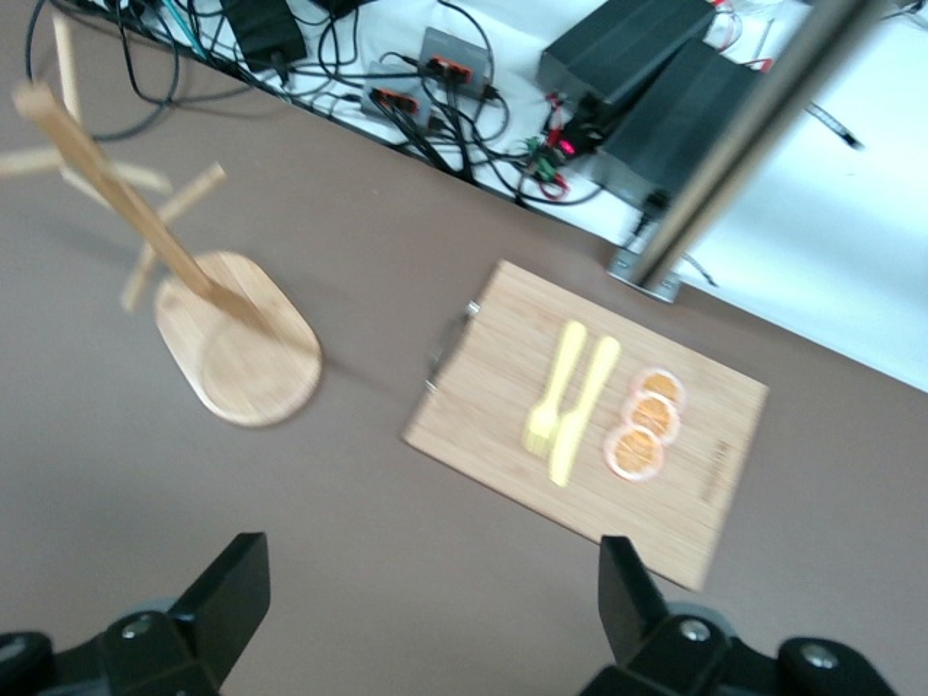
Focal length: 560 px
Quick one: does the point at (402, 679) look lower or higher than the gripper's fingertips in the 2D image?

The point at (402, 679) is lower in the 2D image.

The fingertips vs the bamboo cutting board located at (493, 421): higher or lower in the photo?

The fingertips are lower in the photo.

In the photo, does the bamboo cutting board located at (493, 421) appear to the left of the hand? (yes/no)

No

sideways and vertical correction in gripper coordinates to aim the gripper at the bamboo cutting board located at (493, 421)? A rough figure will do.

It's 36 millimeters right and 46 millimeters down in the gripper's frame.

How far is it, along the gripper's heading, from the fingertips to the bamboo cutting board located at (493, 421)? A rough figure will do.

427 millimeters or so.

